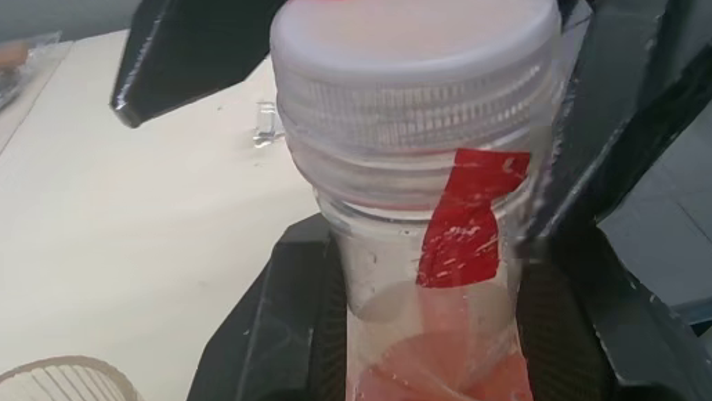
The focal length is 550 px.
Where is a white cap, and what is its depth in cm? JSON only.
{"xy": [432, 62], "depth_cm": 5.8}
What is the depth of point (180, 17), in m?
0.089
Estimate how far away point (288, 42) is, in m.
0.067
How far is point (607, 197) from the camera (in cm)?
6.8
